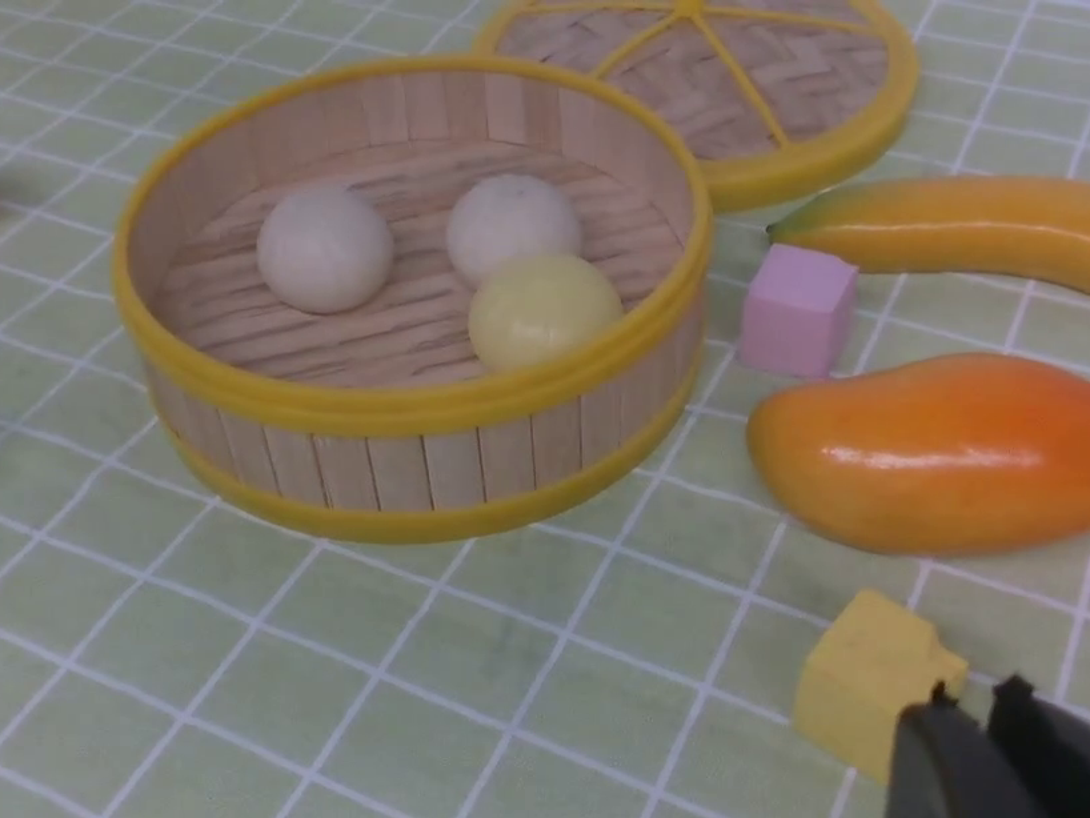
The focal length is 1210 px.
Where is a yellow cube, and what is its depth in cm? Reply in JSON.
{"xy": [866, 680], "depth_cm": 33.7}
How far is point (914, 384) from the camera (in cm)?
39.1
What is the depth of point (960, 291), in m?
0.502
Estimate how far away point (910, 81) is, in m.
0.580
